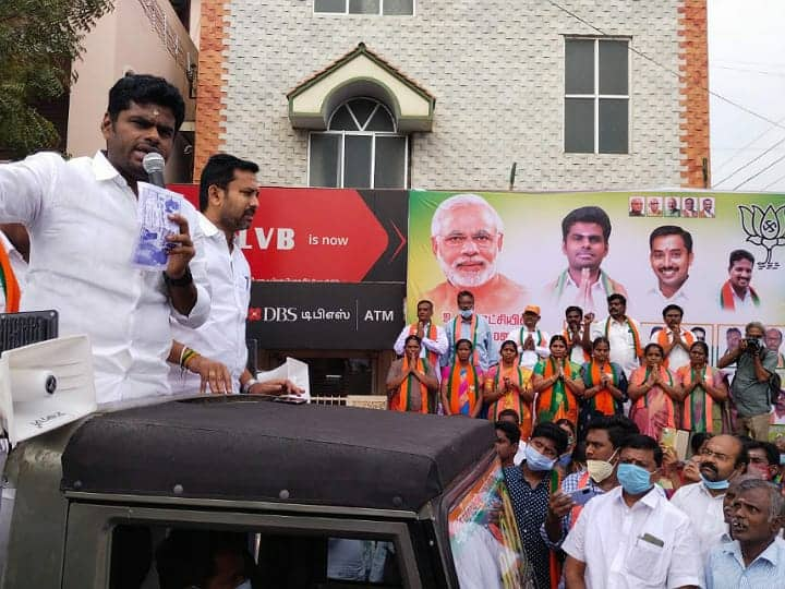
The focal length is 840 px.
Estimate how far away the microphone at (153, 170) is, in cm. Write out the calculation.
Edges: (154, 152), (154, 185)
True size parallel to the image plane ≈ 9.4 cm
Apparent size = 185 - 152 = 33 px
Depth = focal length · true size / apparent size = 840 · 9.4 / 33 = 239.3 cm
